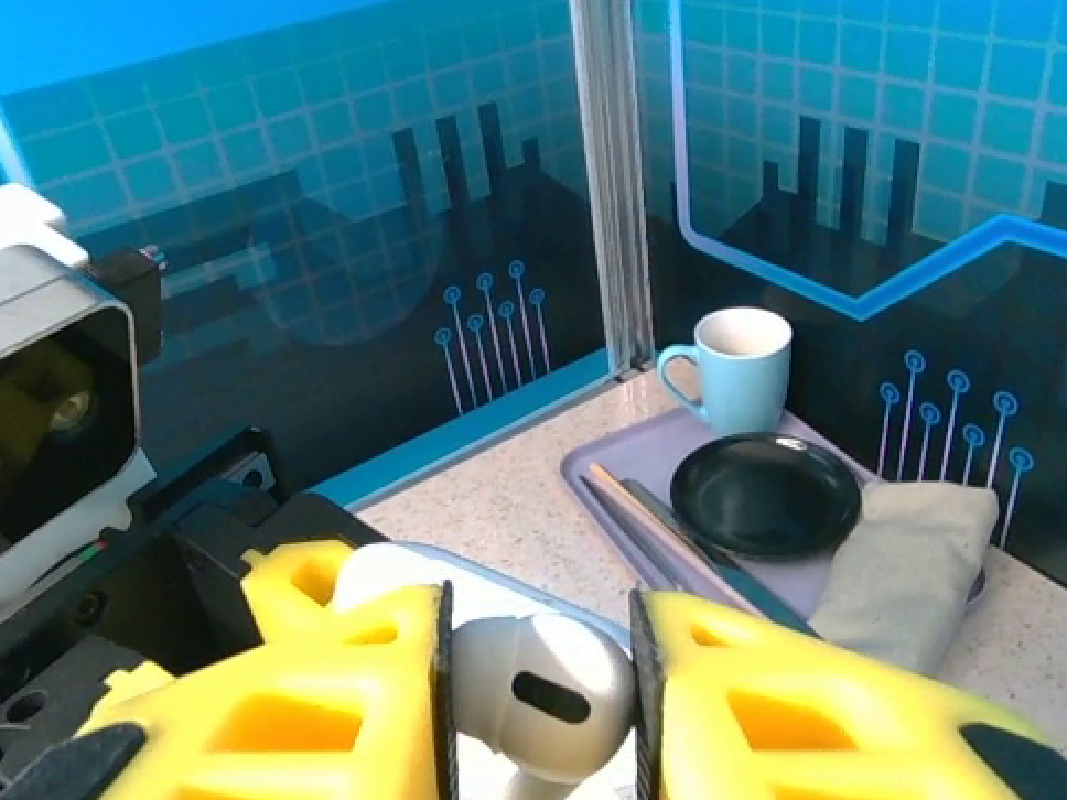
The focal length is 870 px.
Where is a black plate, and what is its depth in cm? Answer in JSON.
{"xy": [774, 496], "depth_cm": 70.9}
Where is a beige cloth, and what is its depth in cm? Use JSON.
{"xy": [907, 567], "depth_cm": 60.5}
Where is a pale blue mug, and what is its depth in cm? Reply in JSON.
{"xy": [739, 349], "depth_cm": 78.1}
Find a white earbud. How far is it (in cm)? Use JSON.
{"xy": [543, 684], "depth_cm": 8.3}
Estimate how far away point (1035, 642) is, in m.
0.58
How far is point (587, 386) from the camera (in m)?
0.95
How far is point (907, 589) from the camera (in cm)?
59.1
